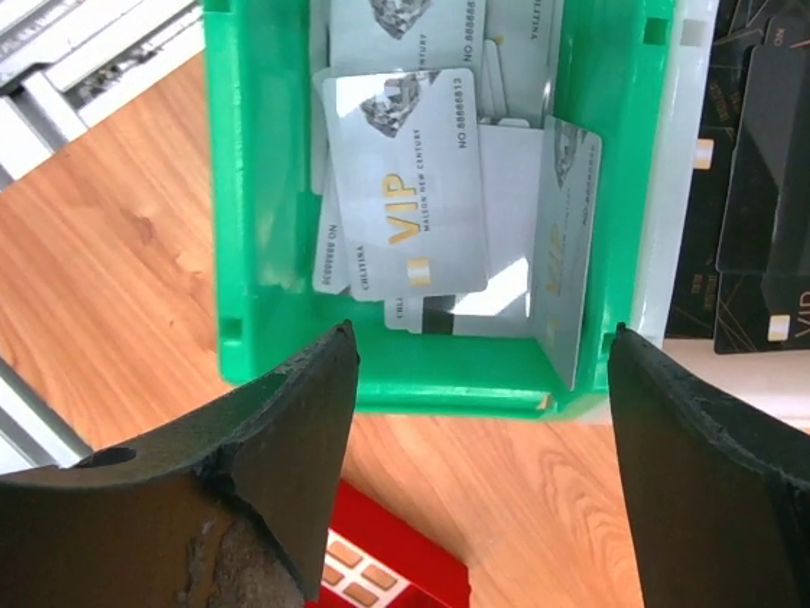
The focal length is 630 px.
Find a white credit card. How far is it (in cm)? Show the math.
Location: (399, 116)
Endpoints: (397, 72), (415, 295)
Size in the image = sqrt((415 - 397)^2 + (295 - 72)^2) = 224 px
True size ≈ 8.4 cm
Depth = focal length * true size / size in the image = 630 * 8.4 / 224 = 23.6 cm
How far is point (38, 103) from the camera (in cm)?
24.8
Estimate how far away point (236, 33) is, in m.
0.154
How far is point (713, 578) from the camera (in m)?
0.082
